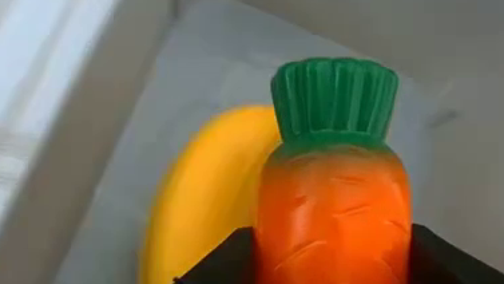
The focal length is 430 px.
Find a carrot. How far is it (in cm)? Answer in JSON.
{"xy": [333, 197], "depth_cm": 8.2}
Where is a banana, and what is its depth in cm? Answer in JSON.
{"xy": [209, 186], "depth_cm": 13.3}
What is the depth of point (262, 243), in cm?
8.7
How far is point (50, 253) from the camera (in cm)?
14.0
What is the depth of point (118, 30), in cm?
15.1
